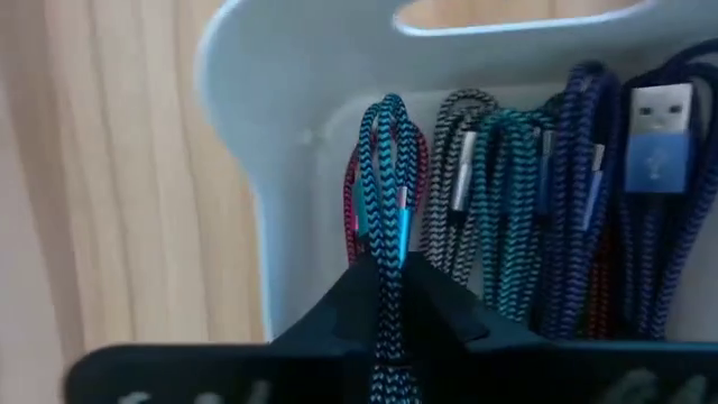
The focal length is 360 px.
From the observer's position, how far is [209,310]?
0.170 metres

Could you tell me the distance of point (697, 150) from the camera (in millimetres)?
120

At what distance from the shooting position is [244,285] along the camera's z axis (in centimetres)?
16.8

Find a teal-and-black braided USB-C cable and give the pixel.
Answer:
(388,168)

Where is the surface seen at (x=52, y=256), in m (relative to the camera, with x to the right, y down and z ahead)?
(-0.149, 0.026, 0.176)

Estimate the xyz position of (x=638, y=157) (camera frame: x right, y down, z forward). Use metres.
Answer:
(0.095, -0.016, 0.121)

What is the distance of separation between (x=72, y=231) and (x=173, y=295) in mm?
59

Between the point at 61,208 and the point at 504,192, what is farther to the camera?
the point at 61,208

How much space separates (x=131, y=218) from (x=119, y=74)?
6.7 centimetres

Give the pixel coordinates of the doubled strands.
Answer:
(388,244)

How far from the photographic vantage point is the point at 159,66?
0.166 metres

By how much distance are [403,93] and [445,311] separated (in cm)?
10.1

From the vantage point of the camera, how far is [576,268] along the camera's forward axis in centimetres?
11.9

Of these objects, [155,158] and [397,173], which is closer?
[397,173]

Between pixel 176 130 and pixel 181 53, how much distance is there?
3.5 cm

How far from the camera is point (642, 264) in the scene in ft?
0.397

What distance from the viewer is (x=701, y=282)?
5.32 inches

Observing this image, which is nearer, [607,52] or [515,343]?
[515,343]

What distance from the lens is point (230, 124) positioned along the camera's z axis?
0.094 meters
